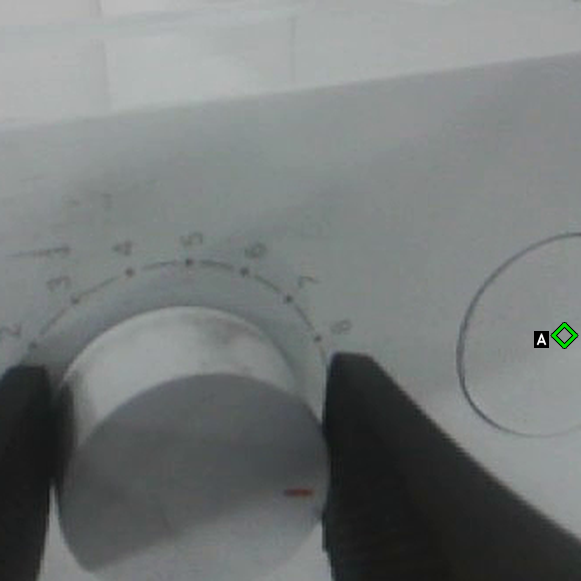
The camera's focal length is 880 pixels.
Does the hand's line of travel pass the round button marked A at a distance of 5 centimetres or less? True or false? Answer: false
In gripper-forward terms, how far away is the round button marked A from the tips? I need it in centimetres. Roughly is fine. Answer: approx. 2 centimetres
